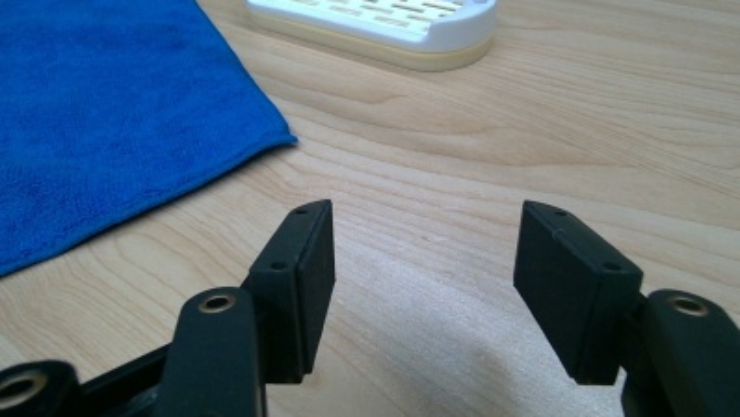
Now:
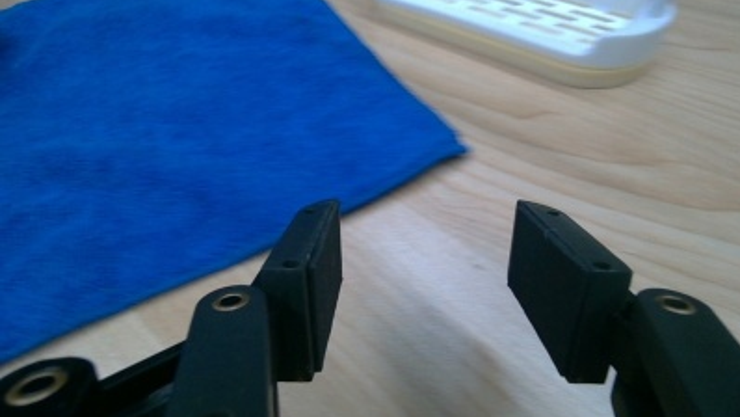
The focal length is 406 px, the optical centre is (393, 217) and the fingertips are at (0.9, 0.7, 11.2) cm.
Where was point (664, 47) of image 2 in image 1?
[506, 30]
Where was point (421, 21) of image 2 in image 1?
[287, 24]
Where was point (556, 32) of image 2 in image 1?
[406, 24]
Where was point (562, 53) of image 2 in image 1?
[405, 41]
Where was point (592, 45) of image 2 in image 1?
[427, 31]
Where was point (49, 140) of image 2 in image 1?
out of view
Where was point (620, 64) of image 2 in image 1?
[457, 46]
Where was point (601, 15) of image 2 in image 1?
[446, 5]
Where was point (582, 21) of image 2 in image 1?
[430, 12]
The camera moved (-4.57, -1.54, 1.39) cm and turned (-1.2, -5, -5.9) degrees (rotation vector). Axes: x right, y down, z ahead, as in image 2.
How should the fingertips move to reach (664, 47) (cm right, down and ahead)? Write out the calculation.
Match in image 1: (506, 30)
Lens distortion: small
With the camera's turn undone = (506, 30) rotated by (1.2, 5, 5.9) degrees = (567, 29)
Disparity in x = 567 - 664 = -97 px
Pixels from centre = 567 - 393 = 174 px
Depth = (focal length * move right - pixels from centre * move ahead) / disparity = (406 * (-4.57) - 174 * 1.39) / (-97) = (-1855.42 - 241.86) / (-97) = -2097.28 / (-97) = 21.6 cm
Right of the camera: about 14.6 cm
Down from the camera: about -9.2 cm
From the fingertips = (right, down, depth) - fingertips = (14.6, -9.2, 21.6) - (0.9, 0.7, 11.2) = (13.7, -9.9, 10.4) cm
Between the fingers? no
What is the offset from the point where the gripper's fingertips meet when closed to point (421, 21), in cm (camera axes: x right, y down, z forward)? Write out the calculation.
Match in image 1: (287, 24)
Lens distortion: small
With the camera's turn undone = (287, 24) rotated by (1.2, 5, 5.9) degrees = (344, 9)
Disparity in x = 344 - 421 = -77 px
Pixels from centre = 344 - 393 = -49 px
Depth = (focal length * move right - pixels from centre * move ahead) / disparity = (406 * (-4.57) - (-49) * 1.39) / (-77) = (-1855.42 - (-68.11)) / (-77) = -1787.31 / (-77) = 23.2 cm
Right of the camera = (x - centre x) * depth / focal length = (421 - 393) * 23.2 / 406 = 1.6 cm
Down from the camera = (y - centre y) * depth / focal length = (21 - 217) * 23.2 / 406 = -11.2 cm
From the fingertips = (right, down, depth) - fingertips = (1.6, -11.2, 23.2) - (0.9, 0.7, 11.2) = (0.7, -11.9, 12.0) cm
Between the fingers? no
